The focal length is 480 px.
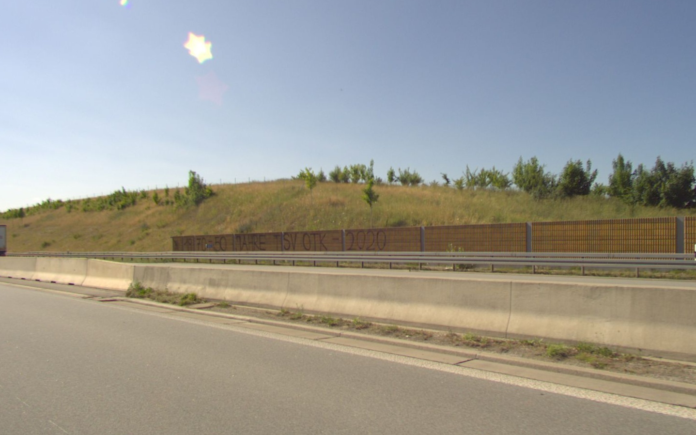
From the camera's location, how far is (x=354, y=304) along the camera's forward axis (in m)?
8.91

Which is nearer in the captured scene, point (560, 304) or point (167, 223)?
point (560, 304)

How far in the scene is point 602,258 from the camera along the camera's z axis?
65.4 feet

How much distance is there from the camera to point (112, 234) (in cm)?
7093

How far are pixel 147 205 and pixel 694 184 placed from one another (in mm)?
72816

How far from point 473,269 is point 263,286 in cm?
1456

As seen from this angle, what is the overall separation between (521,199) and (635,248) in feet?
77.5

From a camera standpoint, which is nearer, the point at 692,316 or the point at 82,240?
the point at 692,316

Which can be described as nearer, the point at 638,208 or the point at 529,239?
the point at 529,239

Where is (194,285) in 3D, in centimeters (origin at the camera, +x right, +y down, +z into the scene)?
(-403, 175, 1285)

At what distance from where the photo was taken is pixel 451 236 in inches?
984

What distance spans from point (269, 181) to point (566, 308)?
7065 cm

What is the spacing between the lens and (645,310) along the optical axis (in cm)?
576

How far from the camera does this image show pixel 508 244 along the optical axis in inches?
898

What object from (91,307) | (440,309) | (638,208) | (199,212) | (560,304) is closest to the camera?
(560,304)

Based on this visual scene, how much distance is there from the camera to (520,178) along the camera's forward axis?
49.4m

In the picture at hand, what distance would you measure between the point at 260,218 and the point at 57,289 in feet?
107

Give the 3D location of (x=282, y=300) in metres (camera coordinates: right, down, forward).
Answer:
(-1.39, 1.72, 10.26)

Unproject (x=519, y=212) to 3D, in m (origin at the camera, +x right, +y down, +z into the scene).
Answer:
(11.89, -0.31, 33.05)

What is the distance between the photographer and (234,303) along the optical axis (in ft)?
37.1

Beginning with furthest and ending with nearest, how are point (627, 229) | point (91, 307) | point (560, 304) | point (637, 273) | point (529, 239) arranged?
point (529, 239) > point (627, 229) > point (637, 273) > point (91, 307) > point (560, 304)

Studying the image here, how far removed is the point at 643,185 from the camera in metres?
36.3

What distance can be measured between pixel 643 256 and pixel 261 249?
2541 centimetres
